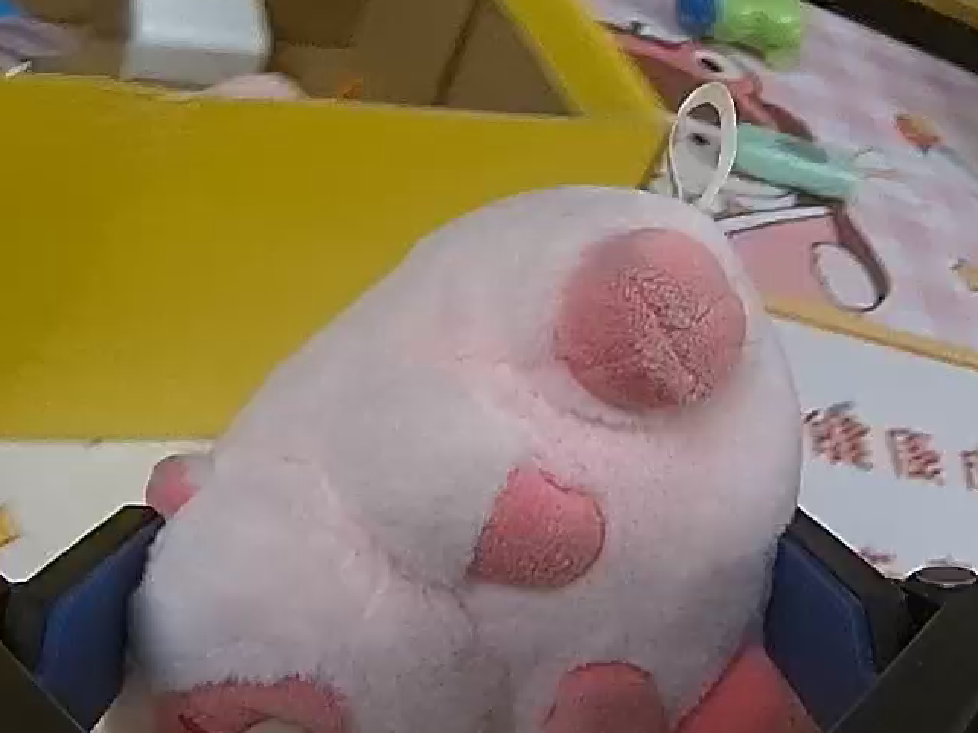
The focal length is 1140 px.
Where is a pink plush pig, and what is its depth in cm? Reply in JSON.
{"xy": [479, 544], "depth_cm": 11.2}
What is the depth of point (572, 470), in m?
0.115
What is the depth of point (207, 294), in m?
0.274
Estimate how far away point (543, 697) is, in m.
0.117
